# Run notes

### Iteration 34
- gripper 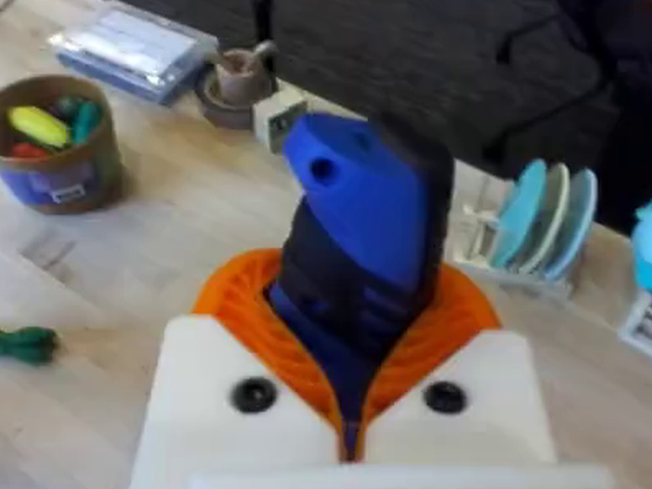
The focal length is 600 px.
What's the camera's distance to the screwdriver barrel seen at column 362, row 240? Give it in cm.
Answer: 16.2 centimetres
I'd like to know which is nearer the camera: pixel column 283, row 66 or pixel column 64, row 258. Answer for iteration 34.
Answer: pixel column 64, row 258
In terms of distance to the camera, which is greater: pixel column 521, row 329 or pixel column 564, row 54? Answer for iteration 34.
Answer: pixel column 564, row 54

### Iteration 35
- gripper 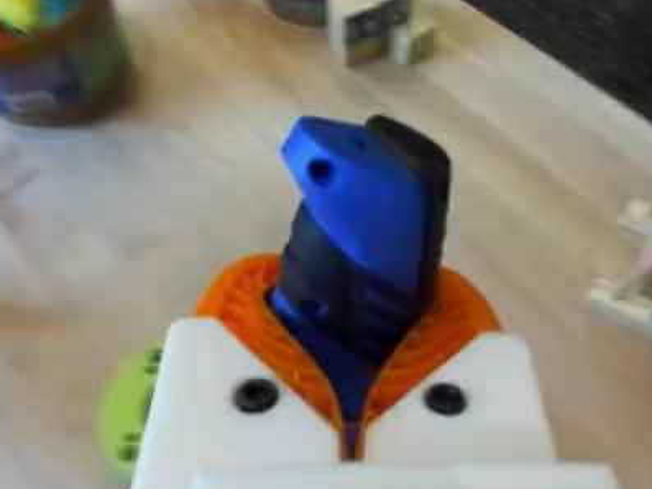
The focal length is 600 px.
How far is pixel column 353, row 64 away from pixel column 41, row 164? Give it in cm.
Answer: 26.5 centimetres
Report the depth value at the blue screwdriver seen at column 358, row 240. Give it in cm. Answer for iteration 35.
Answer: 15.1 centimetres
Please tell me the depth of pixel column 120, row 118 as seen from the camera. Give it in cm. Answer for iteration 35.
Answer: 49.6 centimetres
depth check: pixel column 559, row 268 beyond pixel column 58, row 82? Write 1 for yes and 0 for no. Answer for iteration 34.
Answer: 0
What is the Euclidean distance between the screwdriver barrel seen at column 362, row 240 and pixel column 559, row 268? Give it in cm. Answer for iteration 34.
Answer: 46.5 centimetres
